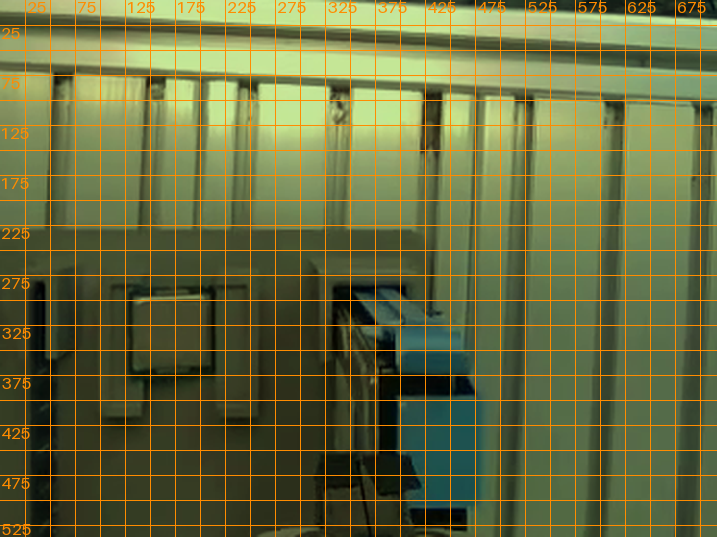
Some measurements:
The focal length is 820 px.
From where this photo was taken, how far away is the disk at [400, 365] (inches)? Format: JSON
{"estimate_in": 7.8}
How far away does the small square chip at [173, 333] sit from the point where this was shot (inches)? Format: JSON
{"estimate_in": 13.0}
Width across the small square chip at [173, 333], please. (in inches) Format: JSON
{"estimate_in": 1.2}
